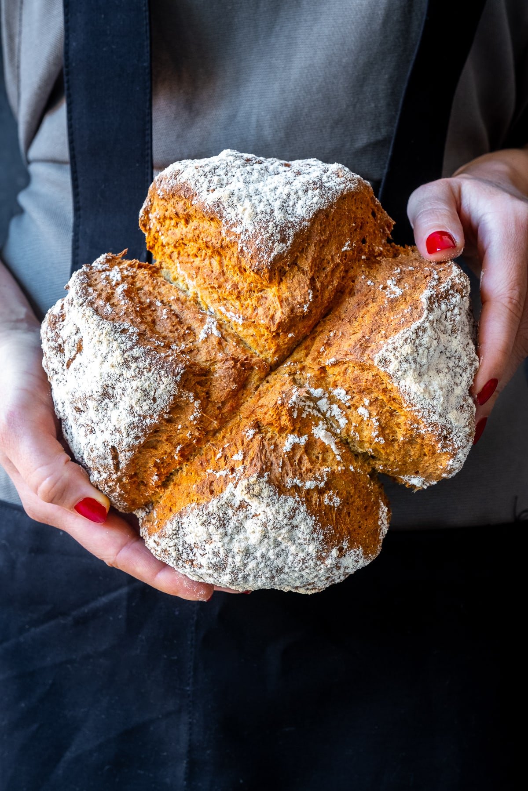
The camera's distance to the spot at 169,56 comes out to 41.6cm.
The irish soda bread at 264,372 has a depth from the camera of 36.0cm.
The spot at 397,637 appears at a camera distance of 43.5cm.
